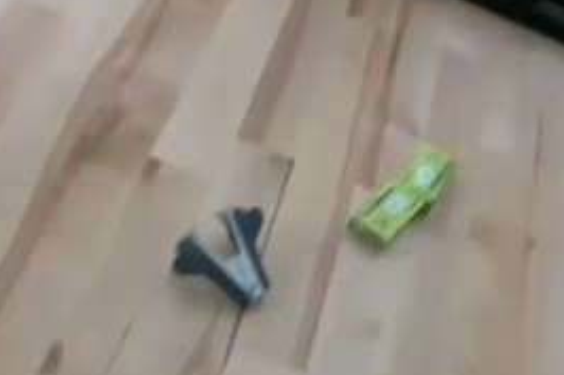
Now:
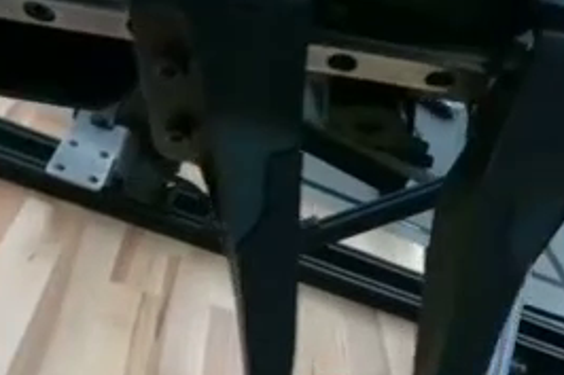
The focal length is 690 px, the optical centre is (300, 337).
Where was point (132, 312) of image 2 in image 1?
[366, 47]
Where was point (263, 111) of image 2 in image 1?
moved
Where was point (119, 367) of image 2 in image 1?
[353, 97]
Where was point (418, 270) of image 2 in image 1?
out of view
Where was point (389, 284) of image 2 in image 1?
out of view
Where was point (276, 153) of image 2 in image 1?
moved
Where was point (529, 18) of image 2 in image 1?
moved
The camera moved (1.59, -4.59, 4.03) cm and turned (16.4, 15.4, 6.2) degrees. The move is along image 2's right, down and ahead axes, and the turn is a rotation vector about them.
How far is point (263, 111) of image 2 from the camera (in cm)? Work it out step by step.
In image 1: it moved, so can't triangulate
Estimated depth ≈ 11.3 cm
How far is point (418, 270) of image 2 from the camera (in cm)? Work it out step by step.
In image 1: out of view, so can't triangulate
Estimated depth ≈ 81.1 cm
